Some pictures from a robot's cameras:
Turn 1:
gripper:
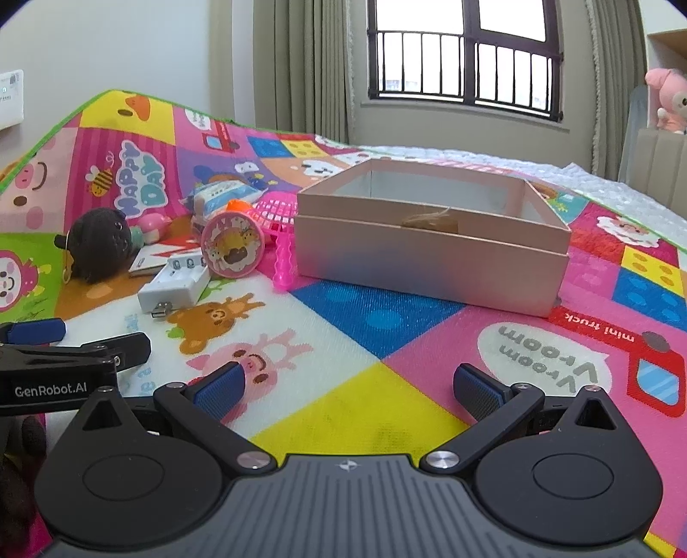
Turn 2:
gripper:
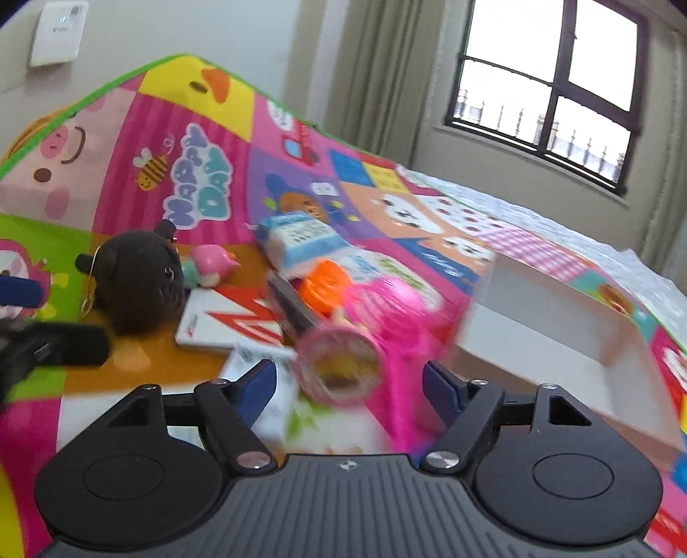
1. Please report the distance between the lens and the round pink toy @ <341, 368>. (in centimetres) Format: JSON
{"result_cm": 19.0}
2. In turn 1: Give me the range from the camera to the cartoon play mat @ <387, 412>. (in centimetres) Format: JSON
{"result_cm": 13.8}
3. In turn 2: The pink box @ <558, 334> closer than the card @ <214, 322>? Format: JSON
{"result": false}
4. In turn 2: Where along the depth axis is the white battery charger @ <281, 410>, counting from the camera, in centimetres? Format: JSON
{"result_cm": 16.8}
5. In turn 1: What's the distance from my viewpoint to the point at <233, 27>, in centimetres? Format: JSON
{"result_cm": 111.6}
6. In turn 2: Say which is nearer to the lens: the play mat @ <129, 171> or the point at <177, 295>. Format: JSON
{"result": "point at <177, 295>"}
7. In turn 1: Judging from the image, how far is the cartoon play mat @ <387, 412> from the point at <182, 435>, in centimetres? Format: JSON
{"result_cm": 9.4}
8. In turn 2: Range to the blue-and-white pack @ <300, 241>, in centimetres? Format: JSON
{"result_cm": 31.2}
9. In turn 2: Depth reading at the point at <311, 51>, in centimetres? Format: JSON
{"result_cm": 117.0}
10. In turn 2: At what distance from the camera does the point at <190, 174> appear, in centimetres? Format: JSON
{"result_cm": 34.9}
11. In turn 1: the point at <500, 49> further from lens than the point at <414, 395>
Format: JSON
{"result": true}
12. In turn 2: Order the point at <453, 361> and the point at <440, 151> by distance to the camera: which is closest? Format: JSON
{"result": "point at <453, 361>"}
